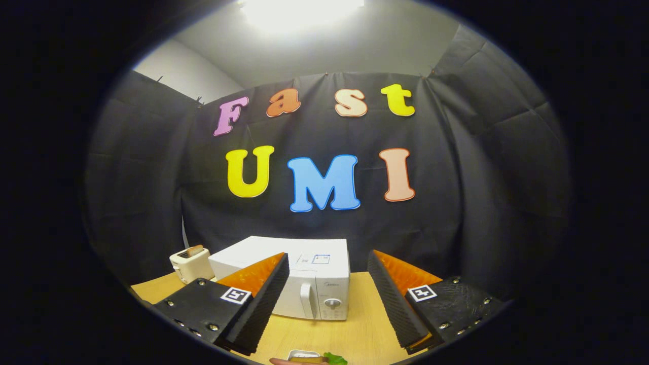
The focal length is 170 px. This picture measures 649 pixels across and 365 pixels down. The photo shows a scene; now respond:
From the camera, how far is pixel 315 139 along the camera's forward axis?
0.806 metres

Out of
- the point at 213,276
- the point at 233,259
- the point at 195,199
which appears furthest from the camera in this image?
the point at 195,199

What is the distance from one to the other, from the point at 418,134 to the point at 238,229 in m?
1.163

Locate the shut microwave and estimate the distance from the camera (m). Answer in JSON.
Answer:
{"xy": [304, 279], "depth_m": 0.341}

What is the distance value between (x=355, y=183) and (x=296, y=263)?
0.503 m

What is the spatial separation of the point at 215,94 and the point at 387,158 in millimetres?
2310

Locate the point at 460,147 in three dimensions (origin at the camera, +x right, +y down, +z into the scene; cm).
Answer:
(64.9, -23.8, 60.7)

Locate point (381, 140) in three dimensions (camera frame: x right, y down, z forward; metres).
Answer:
(0.261, -0.284, 0.781)

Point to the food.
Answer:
(312, 359)

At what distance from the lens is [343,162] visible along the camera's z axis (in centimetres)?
78.7

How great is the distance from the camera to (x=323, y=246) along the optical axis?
53.7 centimetres

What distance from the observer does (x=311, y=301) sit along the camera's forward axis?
31.6 centimetres

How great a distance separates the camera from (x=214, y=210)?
2.765 ft

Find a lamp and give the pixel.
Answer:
(299, 10)

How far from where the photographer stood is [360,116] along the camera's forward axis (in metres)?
0.799

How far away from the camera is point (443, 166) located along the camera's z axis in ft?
2.258

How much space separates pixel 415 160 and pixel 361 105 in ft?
1.478

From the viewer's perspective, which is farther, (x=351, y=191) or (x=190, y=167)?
(x=190, y=167)

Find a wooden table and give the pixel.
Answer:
[365,324]

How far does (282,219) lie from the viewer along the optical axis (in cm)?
80.2
